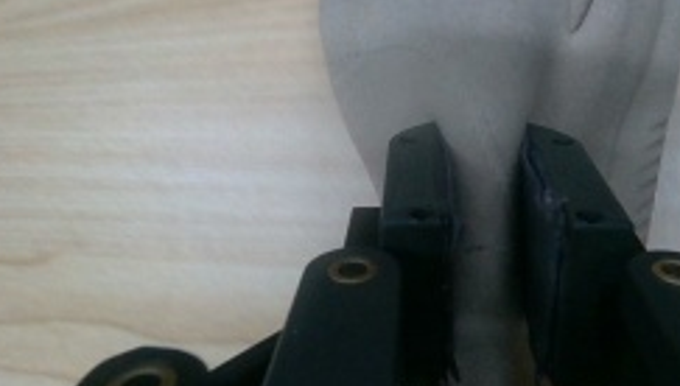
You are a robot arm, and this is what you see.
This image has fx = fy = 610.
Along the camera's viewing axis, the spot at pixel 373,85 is 0.14 m out.
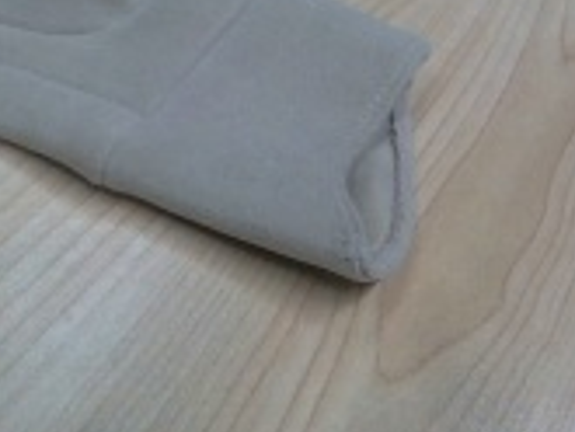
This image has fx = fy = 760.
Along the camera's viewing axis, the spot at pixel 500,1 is 0.24 m out.
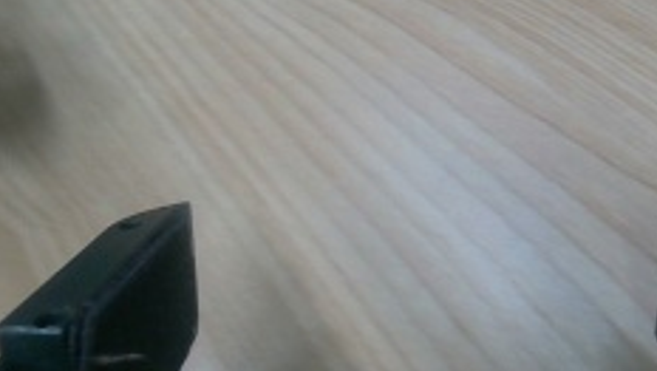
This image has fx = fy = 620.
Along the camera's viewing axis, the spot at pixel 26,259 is 0.14 m out.
